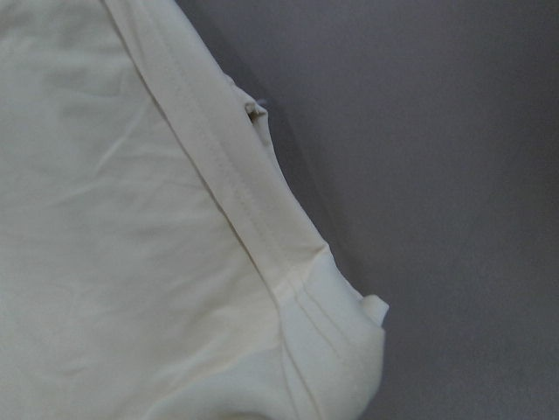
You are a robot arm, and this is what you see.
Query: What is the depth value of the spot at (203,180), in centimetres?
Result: about 24.1 centimetres
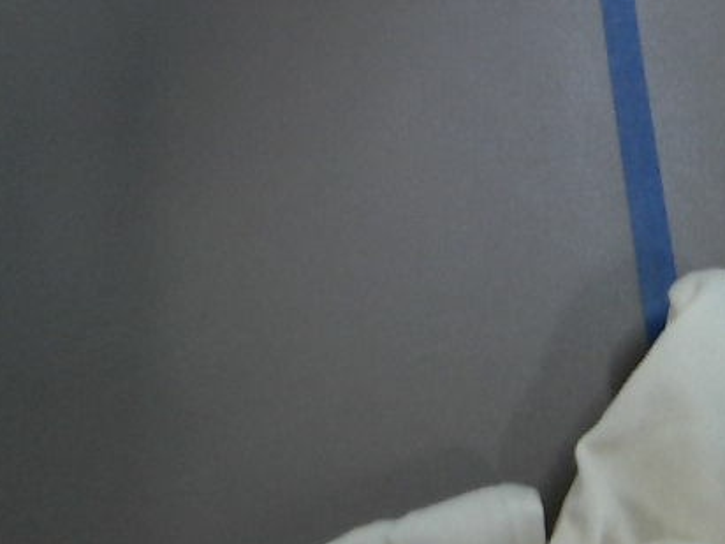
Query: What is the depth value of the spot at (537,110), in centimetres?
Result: about 22.8 centimetres
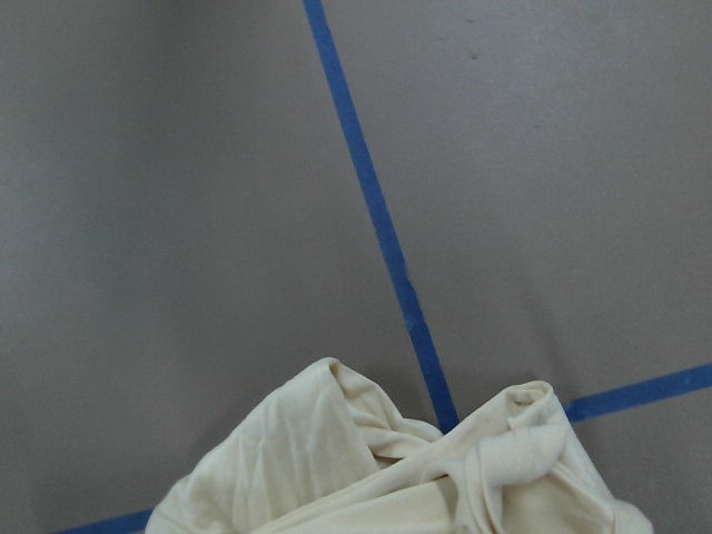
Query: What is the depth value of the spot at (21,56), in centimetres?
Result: about 34.1 centimetres
